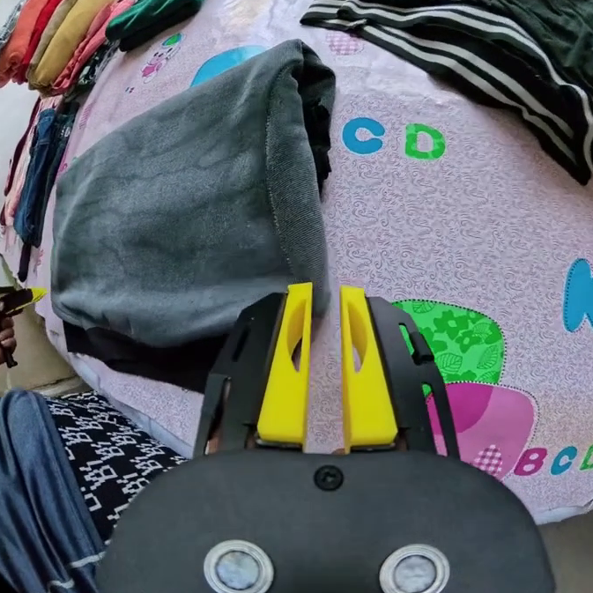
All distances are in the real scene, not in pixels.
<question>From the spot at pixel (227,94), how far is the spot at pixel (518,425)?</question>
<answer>54.3 cm</answer>
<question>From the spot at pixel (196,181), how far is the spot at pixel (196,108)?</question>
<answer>11.0 cm</answer>
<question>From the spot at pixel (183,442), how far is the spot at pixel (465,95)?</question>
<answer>65.6 cm</answer>
